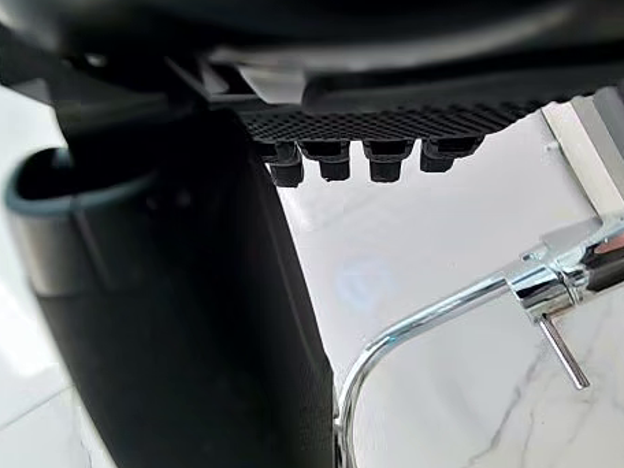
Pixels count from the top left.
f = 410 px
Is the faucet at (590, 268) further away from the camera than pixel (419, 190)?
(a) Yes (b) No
b

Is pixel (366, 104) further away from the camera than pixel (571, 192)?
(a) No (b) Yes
a

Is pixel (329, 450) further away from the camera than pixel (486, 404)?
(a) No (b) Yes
a

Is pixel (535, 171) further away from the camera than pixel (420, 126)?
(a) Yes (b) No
a

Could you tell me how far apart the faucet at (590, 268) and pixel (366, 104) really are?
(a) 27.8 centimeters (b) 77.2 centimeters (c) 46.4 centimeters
a

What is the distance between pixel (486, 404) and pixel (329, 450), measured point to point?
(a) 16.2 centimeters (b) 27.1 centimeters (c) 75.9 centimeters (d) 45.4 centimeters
d

